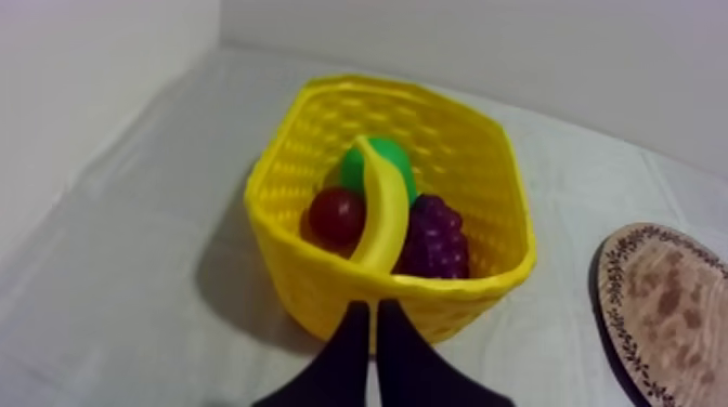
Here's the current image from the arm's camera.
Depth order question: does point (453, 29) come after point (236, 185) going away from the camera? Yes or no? Yes
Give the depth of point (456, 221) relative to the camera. Point (456, 221) sits about 31.6 cm away.
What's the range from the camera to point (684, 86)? Somewhere near 50.5 cm.
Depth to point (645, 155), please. Its depth is about 53.8 cm.
